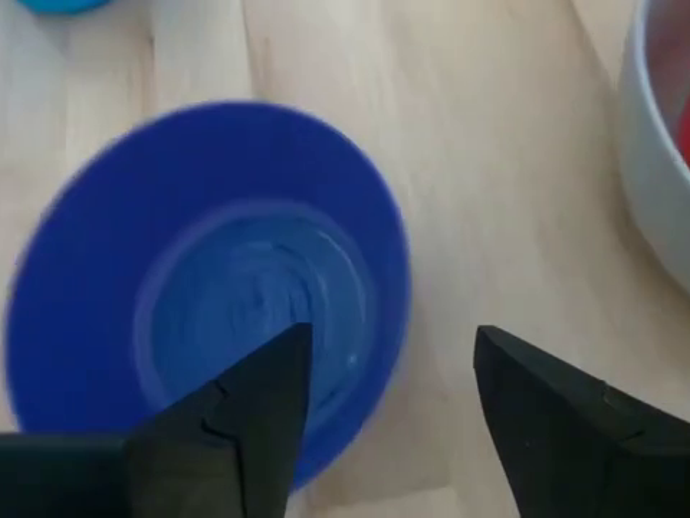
Seen from the camera, point (288, 474) lies at a depth of 0.084 meters.
Looking at point (243, 148) and point (429, 41), the one further back is point (429, 41).
In this photo, of point (151, 69) and point (55, 238), the more distant one is point (151, 69).
Looking at point (28, 156) and point (505, 394), the camera sits closer to point (505, 394).
